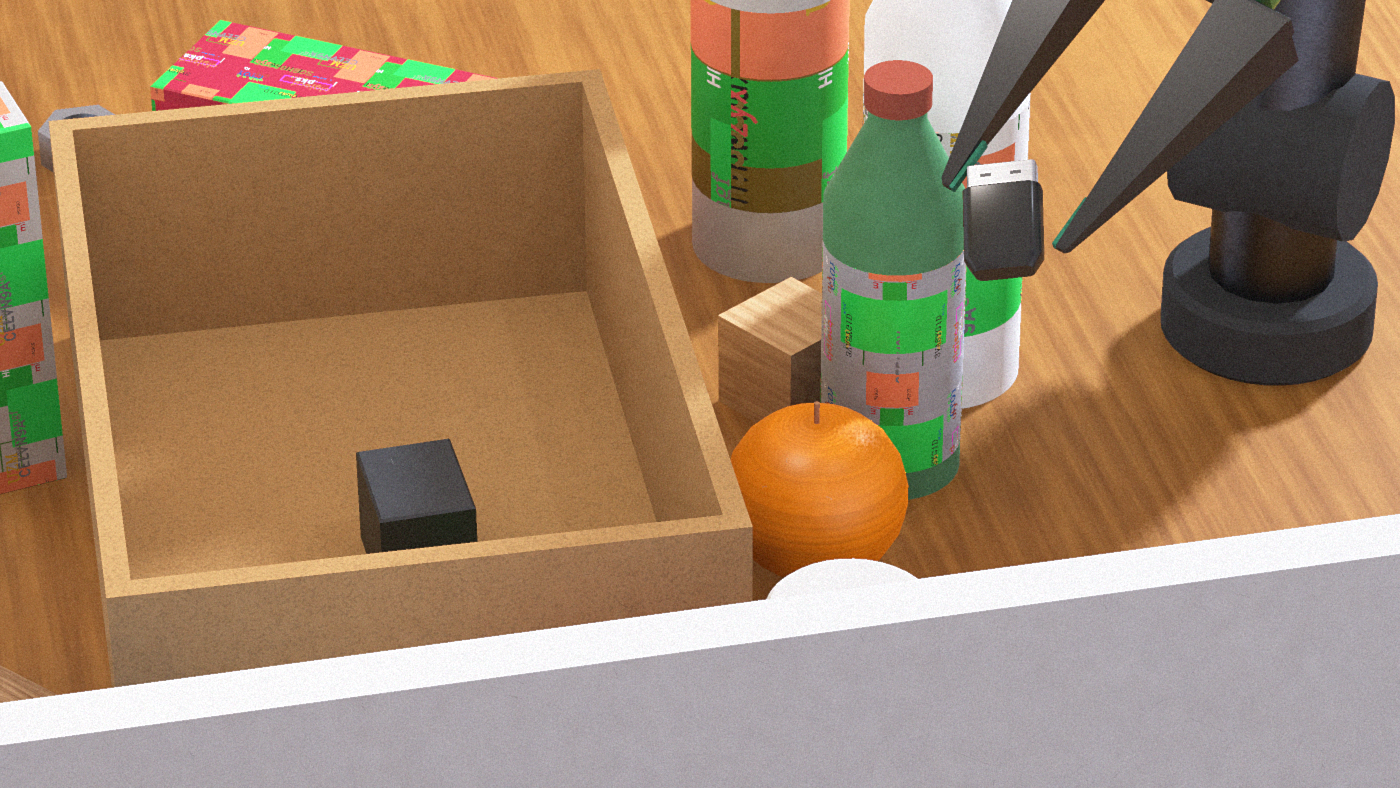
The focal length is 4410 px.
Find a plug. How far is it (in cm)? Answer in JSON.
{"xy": [1003, 220], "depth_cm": 172.8}
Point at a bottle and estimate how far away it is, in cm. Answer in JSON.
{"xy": [896, 279], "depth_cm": 193.7}
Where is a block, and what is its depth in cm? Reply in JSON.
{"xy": [771, 350], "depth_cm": 202.5}
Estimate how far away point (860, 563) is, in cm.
171.1
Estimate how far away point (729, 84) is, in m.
2.101
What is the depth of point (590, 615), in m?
1.790
